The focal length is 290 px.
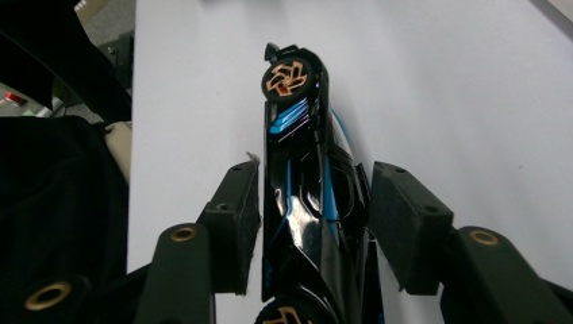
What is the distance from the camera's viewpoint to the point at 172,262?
0.190ft

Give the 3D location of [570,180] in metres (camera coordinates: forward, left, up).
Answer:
(0.139, -0.136, -0.009)

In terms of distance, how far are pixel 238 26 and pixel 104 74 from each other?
1.049 ft

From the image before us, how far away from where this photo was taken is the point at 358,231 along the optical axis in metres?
0.095

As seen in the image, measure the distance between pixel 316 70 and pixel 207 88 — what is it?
0.117m

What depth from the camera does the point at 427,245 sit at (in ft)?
0.228

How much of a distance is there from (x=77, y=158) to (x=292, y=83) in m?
0.272

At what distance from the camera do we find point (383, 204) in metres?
0.088

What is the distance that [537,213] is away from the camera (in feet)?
0.449

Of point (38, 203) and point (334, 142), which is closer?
point (334, 142)

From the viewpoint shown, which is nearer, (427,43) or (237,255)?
(237,255)

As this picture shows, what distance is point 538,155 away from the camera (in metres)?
0.147

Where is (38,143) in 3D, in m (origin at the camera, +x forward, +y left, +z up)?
(0.303, 0.258, 0.019)

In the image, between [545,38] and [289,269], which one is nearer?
[289,269]

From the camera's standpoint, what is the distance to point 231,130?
19.2cm

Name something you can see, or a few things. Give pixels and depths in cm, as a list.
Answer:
- black toy car (304,196): 9.5 cm

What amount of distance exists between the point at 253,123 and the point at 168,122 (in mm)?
64

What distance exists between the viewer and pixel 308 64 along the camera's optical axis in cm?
11.8
